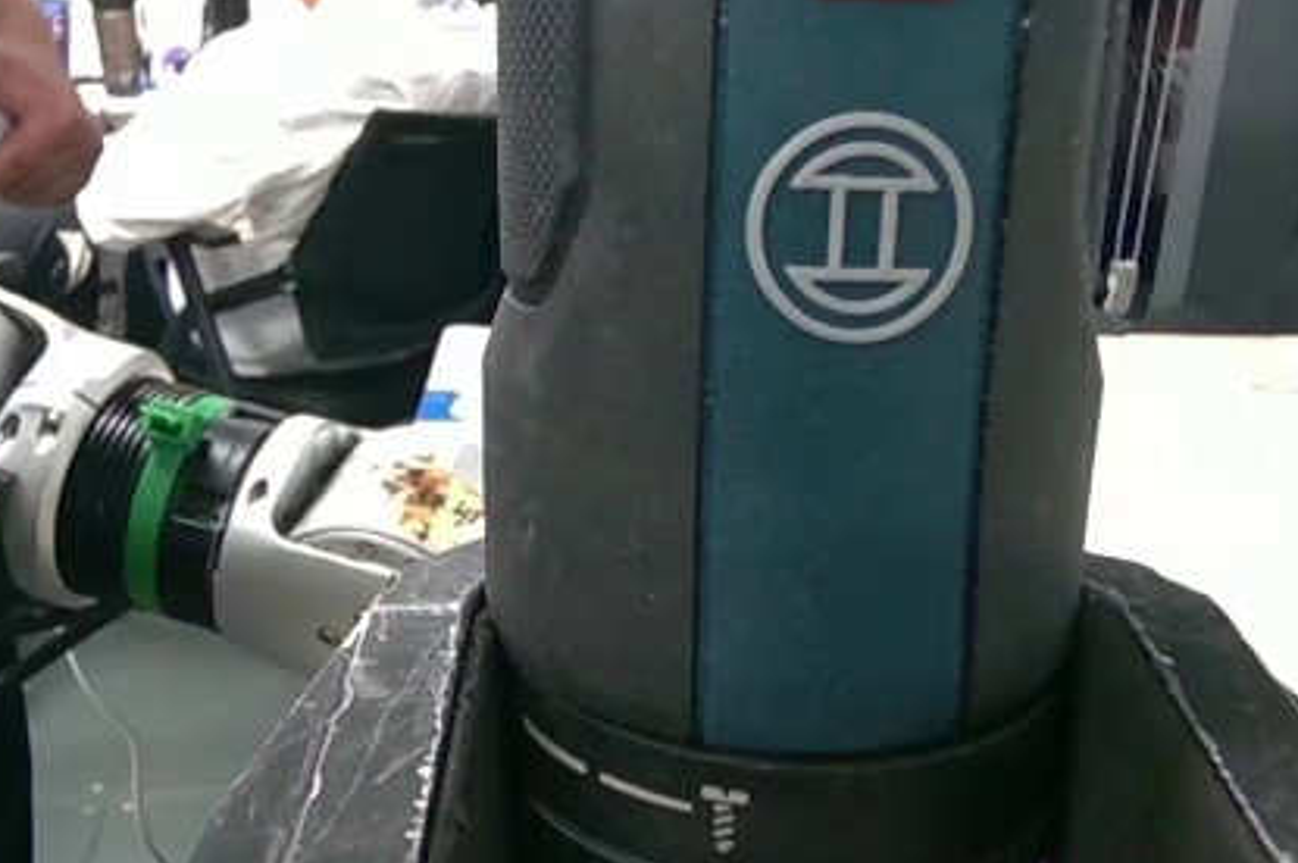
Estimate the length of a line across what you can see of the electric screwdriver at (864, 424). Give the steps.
Actual size ≈ 3.5 cm
Endpoints: (488, 416), (1092, 429)
Size in pixels = √((1092 − 488)² + (429 − 416)²) = 604 px
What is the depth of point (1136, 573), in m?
0.080
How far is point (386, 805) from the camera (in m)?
0.061
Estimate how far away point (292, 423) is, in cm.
29.2
